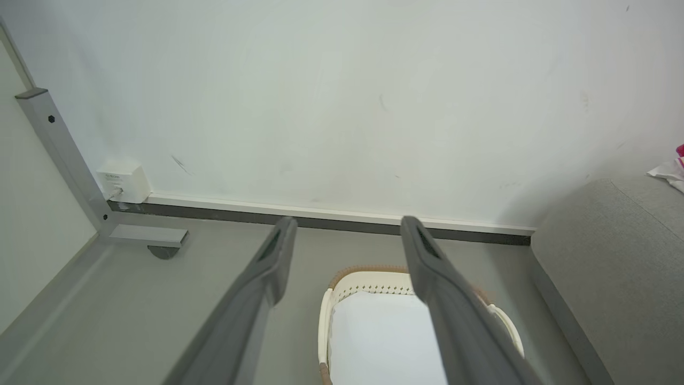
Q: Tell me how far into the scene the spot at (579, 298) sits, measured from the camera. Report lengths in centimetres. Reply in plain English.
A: The depth at the spot at (579, 298) is 49.2 cm.
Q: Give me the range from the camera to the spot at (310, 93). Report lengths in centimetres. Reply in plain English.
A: The spot at (310, 93) is at a depth of 53.9 cm.
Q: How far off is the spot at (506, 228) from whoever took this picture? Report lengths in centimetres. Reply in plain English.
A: The camera sees the spot at (506, 228) at a depth of 75.7 cm.
